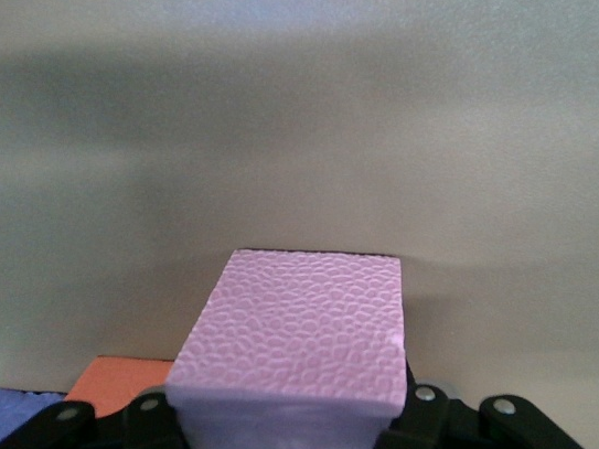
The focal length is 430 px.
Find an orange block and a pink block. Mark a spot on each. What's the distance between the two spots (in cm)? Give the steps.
Orange block: pixel (114, 378), depth ≈ 17.4 cm
Pink block: pixel (292, 353), depth ≈ 10.9 cm
Difference across the image ≈ 8.7 cm
Depth difference = 17.4 − 10.9 = 6.5 cm
Total distance = √(difference across the image² + depth difference²) = √(8.7² + 6.5²) = 10.9 cm
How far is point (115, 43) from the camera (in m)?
0.13
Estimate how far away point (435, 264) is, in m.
0.15
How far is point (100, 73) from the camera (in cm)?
13.5
